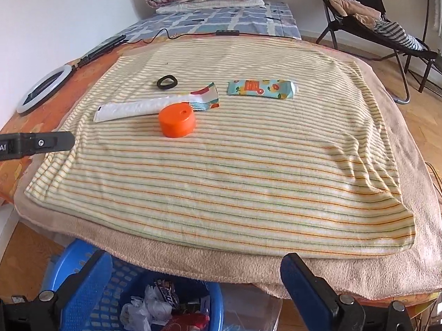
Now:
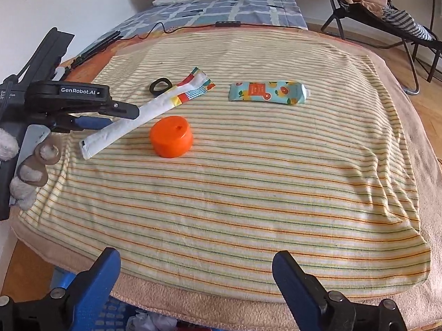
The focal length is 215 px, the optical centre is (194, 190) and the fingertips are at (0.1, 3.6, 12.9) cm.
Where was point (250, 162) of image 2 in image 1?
[246, 141]
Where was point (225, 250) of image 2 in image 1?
[224, 210]
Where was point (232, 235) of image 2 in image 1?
[230, 198]
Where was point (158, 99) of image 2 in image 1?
[164, 93]
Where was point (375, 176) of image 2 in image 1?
[356, 154]
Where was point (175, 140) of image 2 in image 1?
[180, 122]
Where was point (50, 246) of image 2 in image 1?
[55, 217]
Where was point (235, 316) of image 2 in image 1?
[234, 269]
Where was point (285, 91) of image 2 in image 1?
[276, 88]
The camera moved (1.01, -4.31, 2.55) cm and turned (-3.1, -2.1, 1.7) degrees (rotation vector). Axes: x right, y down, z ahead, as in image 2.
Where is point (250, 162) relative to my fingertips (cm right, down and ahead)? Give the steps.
Same point in image 1: (246, 141)
Lens distortion: small
Corrected for the turn = (246, 141) rotated by (3.1, 2.1, -1.7) degrees = (254, 126)
Shift in y = 126 − 162 = -36 px
Pixels from centre = 126 − 190 = -64 px
Depth = (focal length × move down − pixels from centre × move ahead) / shift = (215 × (-4.31) − (-64) × 2.55) / (-36) = (-926.65 − (-163.2)) / (-36) = -763.45 / (-36) = 21.2 cm
Right of the camera ≈ 5.7 cm
Down from the camera ≈ -2.9 cm
From the fingertips = (right, down, depth) − fingertips = (5.7, -2.9, 21.2) − (0.1, 3.6, 12.9) = (5.6, -6.5, 8.3) cm
Is that point where the fingertips would close? no
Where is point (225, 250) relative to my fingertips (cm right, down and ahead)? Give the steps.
Same point in image 1: (224, 210)
Lens distortion: small
Corrected for the turn = (224, 210) rotated by (3.1, 2.1, -1.7) degrees = (232, 197)
Shift in y = 197 − 250 = -53 px
Pixels from centre = 197 − 190 = 7 px
Depth = (focal length × move down − pixels from centre × move ahead) / shift = (215 × (-4.31) − 7 × 2.55) / (-53) = (-926.65 − 17.85) / (-53) = -944.5 / (-53) = 17.8 cm
Right of the camera ≈ 2.6 cm
Down from the camera ≈ 5.2 cm
From the fingertips = (right, down, depth) − fingertips = (2.6, 5.2, 17.8) − (0.1, 3.6, 12.9) = (2.5, 1.6, 4.9) cm
Is that point where the fingertips would close? no
